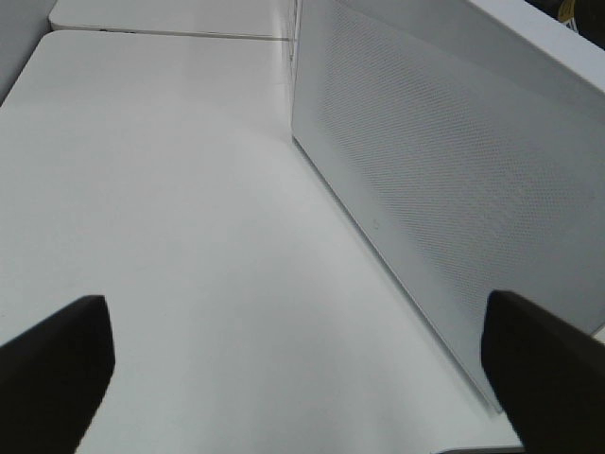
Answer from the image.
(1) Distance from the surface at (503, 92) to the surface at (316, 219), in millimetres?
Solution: ~247 millimetres
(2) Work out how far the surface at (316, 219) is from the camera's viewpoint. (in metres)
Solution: ~0.479 metres
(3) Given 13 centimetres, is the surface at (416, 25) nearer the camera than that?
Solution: nope
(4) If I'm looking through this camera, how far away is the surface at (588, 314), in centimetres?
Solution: ~26.0 centimetres
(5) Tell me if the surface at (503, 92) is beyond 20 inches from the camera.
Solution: nope
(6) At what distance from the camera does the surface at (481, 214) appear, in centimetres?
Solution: ~31.1 centimetres
